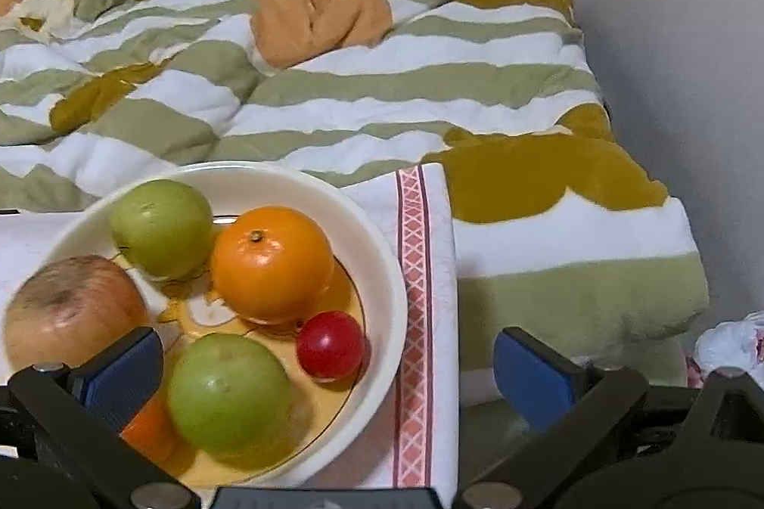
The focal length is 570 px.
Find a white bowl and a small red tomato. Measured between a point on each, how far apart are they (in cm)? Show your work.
White bowl: at (234, 187), depth: about 32.3 cm
Small red tomato: at (330, 344), depth: about 23.9 cm
Difference in the image plane: about 8.8 cm
Depth difference = 32.3 - 23.9 = 8.4 cm
Distance = sqrt(difference in the image plane^2 + depth difference^2) = sqrt(8.8^2 + 8.4^2) = 12.2 cm
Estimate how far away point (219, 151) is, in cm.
68.8
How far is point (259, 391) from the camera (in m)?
0.210
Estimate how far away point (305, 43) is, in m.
0.807
